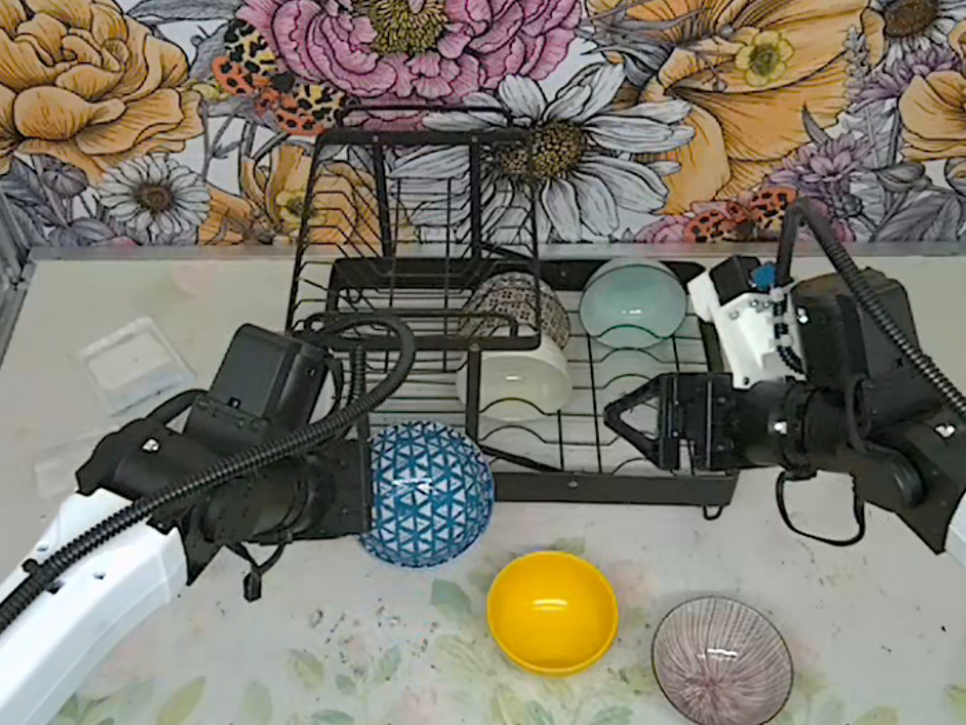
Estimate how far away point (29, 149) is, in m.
1.166
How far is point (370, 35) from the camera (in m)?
1.062
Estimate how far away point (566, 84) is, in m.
1.105
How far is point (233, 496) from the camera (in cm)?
56.3
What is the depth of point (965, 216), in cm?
126.0
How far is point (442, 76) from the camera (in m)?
1.095
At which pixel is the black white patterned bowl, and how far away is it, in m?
(533, 311), 0.855 m
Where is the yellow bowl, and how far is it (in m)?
(554, 613), 0.921 m
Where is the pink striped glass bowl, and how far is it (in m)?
(719, 662), 0.907 m
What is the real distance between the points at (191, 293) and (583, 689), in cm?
63.3
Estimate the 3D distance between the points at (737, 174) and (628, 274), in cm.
21.2
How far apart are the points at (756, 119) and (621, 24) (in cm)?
19.9
